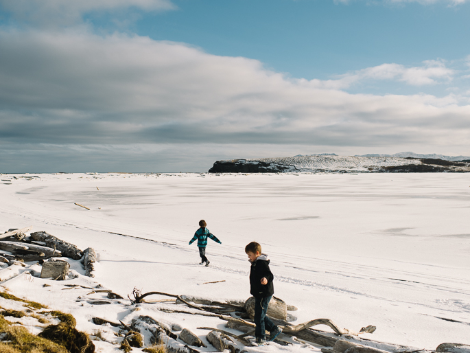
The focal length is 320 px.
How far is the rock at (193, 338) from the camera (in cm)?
435.2
